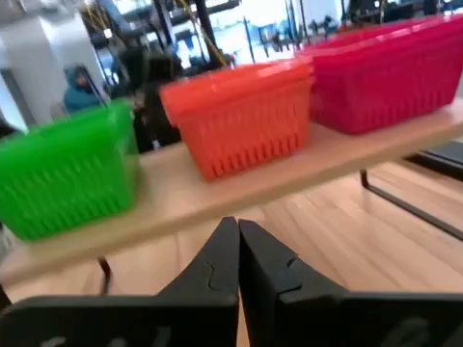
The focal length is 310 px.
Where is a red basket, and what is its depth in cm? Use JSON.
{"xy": [235, 109], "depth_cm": 23.1}
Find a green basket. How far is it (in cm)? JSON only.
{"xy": [51, 178], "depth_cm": 22.0}
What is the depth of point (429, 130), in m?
0.24
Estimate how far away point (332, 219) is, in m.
0.42
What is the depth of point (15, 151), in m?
0.21
